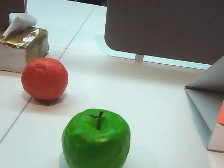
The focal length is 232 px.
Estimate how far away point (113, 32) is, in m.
0.607
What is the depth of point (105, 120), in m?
0.271
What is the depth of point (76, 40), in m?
0.718
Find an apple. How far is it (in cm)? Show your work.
Location: (96, 142)
Edges: (61, 140), (129, 148)
Span in pixels = √((129 − 61)² + (148 − 140)²) = 68 px
Physical span ≈ 7.7 cm
Depth = focal length × physical span / span in pixels = 232 × 7.7 / 68 = 26.3 cm
